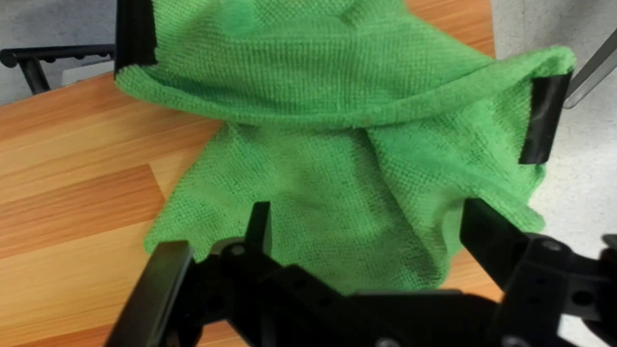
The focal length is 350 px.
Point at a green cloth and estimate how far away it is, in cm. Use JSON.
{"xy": [376, 114], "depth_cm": 15.5}
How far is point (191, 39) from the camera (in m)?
0.152
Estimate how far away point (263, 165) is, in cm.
17.7
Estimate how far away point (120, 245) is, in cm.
20.5
